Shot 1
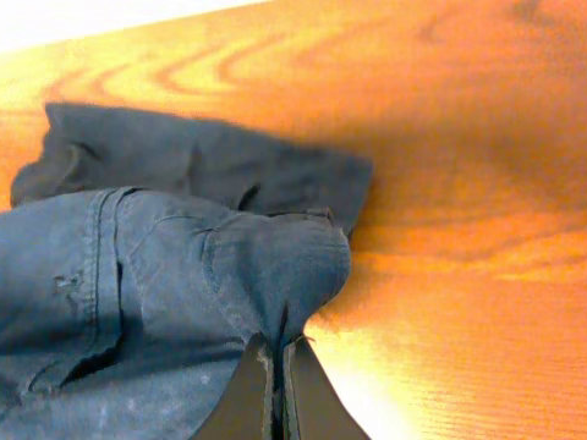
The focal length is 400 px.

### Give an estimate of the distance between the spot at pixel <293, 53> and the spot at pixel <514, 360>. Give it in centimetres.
around 38.6 centimeters

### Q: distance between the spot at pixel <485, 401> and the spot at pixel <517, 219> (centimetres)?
around 15.5 centimeters

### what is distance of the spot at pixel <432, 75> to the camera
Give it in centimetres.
around 41.1 centimeters

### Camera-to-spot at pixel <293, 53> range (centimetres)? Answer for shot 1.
around 46.8 centimeters

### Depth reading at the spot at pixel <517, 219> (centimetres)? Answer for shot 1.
around 35.2 centimeters

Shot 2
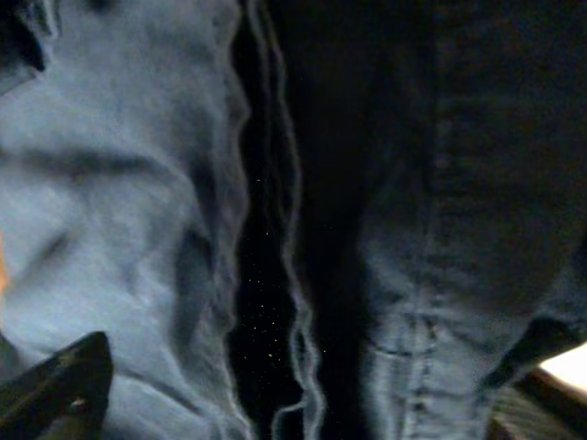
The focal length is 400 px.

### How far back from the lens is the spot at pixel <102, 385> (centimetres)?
around 9.1 centimeters

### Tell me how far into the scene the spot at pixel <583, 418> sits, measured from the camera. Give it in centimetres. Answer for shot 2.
around 6.2 centimeters

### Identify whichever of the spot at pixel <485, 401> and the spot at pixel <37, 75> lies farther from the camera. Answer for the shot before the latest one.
the spot at pixel <37, 75>

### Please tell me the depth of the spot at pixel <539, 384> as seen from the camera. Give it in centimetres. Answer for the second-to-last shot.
around 31.7 centimeters

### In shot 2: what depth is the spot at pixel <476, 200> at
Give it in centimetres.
around 7.8 centimeters

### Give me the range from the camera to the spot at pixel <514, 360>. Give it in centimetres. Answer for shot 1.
around 32.5 centimeters

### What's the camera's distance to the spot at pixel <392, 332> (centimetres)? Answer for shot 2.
around 9.2 centimeters

